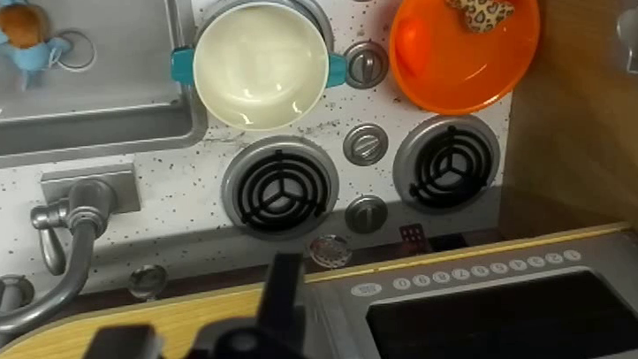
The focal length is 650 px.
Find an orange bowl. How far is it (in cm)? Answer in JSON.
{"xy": [461, 74], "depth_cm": 70.7}
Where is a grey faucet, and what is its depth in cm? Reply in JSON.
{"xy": [89, 210], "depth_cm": 65.3}
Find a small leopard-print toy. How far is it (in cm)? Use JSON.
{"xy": [480, 1], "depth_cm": 66.6}
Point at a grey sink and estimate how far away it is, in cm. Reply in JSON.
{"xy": [117, 39], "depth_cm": 67.8}
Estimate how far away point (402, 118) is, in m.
0.739
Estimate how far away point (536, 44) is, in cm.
70.0
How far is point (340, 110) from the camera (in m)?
0.715
